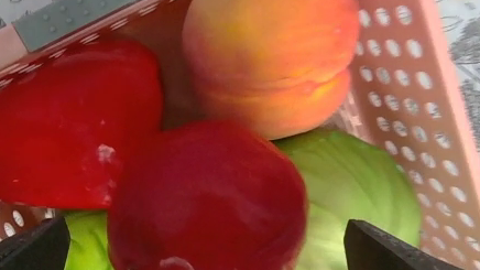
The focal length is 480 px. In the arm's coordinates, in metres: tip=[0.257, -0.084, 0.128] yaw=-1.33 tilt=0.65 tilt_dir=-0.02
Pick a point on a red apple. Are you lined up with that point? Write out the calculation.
Red apple: pixel (205, 214)
Where the gripper would land if lowered straight down: (204, 228)
Gap right in the picture ≈ -0.001 m
Gap up in the picture ≈ 0.008 m
Picture right, in the arm's axes = (cos(yaw), sin(yaw)) = (cos(-1.33), sin(-1.33)) = (0.238, -0.971)
Picture up, in the arm's axes = (-sin(yaw), cos(yaw)) = (0.971, 0.238)
Move = gap right * picture right + gap up * picture up = -0.001 * (0.238, -0.971) + 0.008 * (0.971, 0.238) = (0.008, 0.003) m
Goal = tip + move = (0.257, -0.084) + (0.008, 0.003) = (0.265, -0.081) m
Distance to move = sqrt(0.008^2 + 0.003^2) = 0.009 m
Lined up (within 0.02 m)? 0.009 < 0.02, so yes
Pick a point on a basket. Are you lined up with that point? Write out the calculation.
Basket: pixel (425, 120)
Where the gripper would land if lowered straight down: (204, 228)
Gap right in the picture ≈ 0.110 m
Gap up in the picture ≈ 0.024 m
Picture right, in the arm's axes = (cos(yaw), sin(yaw)) = (cos(-1.33), sin(-1.33)) = (0.238, -0.971)
Picture up, in the arm's axes = (-sin(yaw), cos(yaw)) = (0.971, 0.238)
Move = gap right * picture right + gap up * picture up = 0.110 * (0.238, -0.971) + 0.024 * (0.971, 0.238) = (0.049, -0.101) m
Goal = tip + move = (0.257, -0.084) + (0.049, -0.101) = (0.306, -0.185) m
Distance to move = sqrt(0.049^2 + (-0.101)^2) = 0.112 m
Lined up (within 0.02 m)? 0.112 >= 0.02, so no
